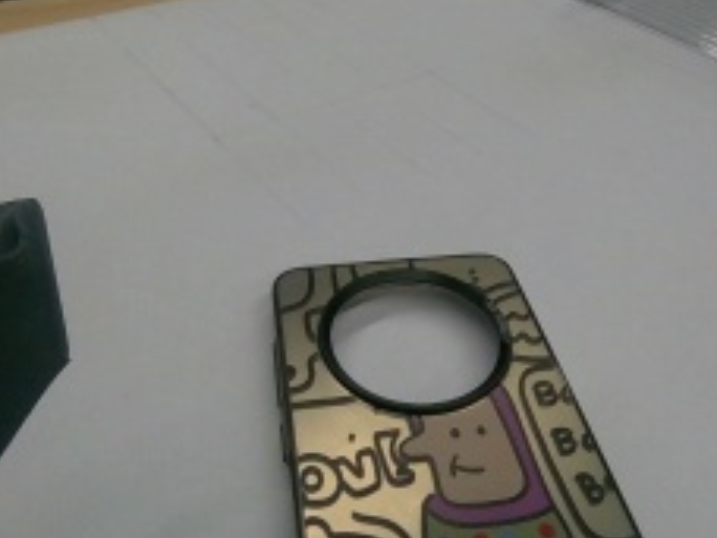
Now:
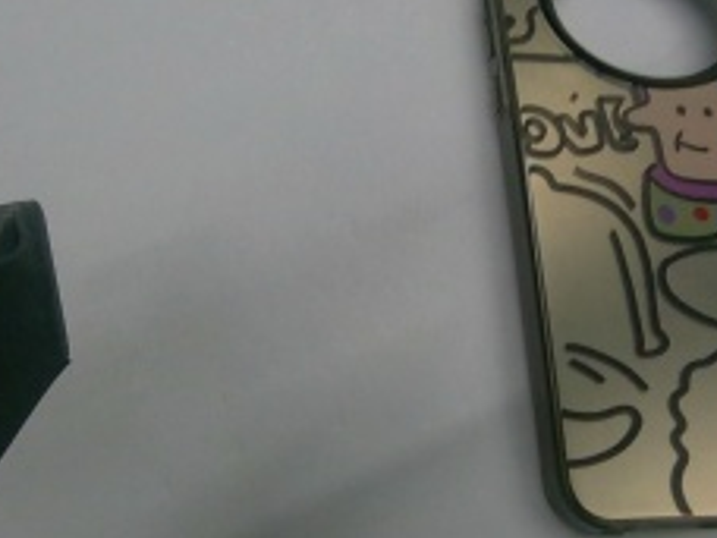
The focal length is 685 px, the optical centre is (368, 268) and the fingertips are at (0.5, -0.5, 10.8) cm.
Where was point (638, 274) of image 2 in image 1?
out of view
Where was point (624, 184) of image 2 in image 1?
[402, 521]
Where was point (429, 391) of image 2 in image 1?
out of view
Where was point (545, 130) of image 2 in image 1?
[323, 477]
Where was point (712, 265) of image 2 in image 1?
out of view
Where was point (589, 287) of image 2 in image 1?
out of view
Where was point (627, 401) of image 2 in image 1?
out of view
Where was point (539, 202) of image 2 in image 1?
out of view
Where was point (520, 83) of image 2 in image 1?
[299, 432]
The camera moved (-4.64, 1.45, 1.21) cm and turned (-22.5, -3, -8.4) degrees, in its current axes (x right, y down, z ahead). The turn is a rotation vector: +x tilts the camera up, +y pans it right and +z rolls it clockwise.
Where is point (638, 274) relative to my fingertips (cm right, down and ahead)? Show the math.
In image 1: out of view, so can't triangulate
Depth ≈ 14.8 cm
Right of the camera = (x - centre x) × depth / focal length = (638 - 368) × 14.8 / 685 = 5.8 cm
Down from the camera = (y - centre y) × depth / focal length = (274 - 268) × 14.8 / 685 = 0.1 cm
Offset = (right, down, depth) - fingertips = (5.8, 0.1, 14.8) - (0.5, -0.5, 10.8) = (5.3, 0.6, 4.0) cm
Between the fingers? no
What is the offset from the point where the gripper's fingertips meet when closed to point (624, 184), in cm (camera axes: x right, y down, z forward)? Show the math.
In image 1: (402, 521)
Lens distortion: small
With the camera's turn undone = (402, 521) rotated by (22.5, 3, 8.4) degrees = (419, 247)
Disparity in x = 419 - 624 = -205 px
Pixels from centre = 419 - 368 = 51 px
Depth = (focal length × move right - pixels from centre × move ahead) / disparity = (685 × (-4.64) - 51 × 1.21) / (-205) = (-3178.4 - 61.71) / (-205) = -3240.11 / (-205) = 15.8 cm
Right of the camera = (x - centre x) × depth / focal length = (624 - 368) × 15.8 / 685 = 5.9 cm
Down from the camera = (y - centre y) × depth / focal length = (184 - 268) × 15.8 / 685 = -1.9 cm
Offset = (right, down, depth) - fingertips = (5.9, -1.9, 15.8) - (0.5, -0.5, 10.8) = (5.4, -1.4, 5.0) cm
Between the fingers? no
